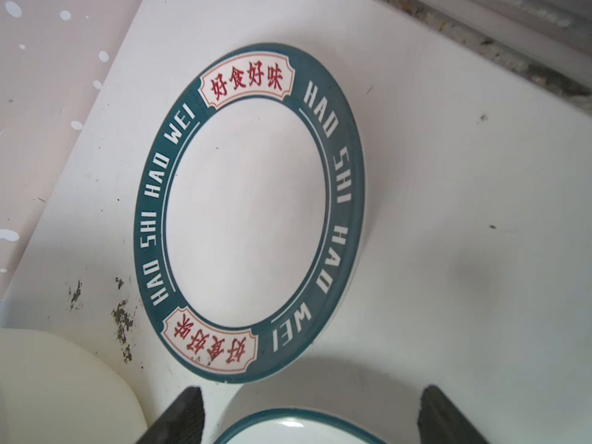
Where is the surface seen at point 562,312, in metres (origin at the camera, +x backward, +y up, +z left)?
(-0.103, -0.030, -0.094)

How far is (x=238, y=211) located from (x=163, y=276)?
0.230 ft

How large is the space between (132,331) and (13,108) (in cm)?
25.3

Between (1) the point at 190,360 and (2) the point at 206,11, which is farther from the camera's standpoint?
(2) the point at 206,11

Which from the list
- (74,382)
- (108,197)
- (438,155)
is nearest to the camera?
(438,155)

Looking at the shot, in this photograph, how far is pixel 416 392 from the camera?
12.7 cm

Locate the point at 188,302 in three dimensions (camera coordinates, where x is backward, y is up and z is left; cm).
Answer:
(-20.4, -4.9, 6.9)

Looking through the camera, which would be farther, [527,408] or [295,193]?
[295,193]

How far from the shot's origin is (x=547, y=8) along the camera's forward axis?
15.4 centimetres

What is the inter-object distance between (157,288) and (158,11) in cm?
23.8

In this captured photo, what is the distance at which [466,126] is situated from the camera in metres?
0.129

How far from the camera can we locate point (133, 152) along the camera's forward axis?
0.283 m

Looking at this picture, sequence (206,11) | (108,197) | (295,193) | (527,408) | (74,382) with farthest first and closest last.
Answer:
(108,197) → (206,11) → (74,382) → (295,193) → (527,408)

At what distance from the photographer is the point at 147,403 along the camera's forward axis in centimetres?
22.4

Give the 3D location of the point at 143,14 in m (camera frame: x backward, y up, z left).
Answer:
(-0.306, 0.186, 0.145)

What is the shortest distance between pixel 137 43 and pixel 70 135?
0.135m

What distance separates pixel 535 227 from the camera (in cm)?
11.1

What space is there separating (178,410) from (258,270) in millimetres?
103

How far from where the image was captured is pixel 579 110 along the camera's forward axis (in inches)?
4.25

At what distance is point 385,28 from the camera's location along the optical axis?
6.20 inches

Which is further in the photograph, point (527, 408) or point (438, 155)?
point (438, 155)

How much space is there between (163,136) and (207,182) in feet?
0.157

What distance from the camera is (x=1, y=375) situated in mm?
181
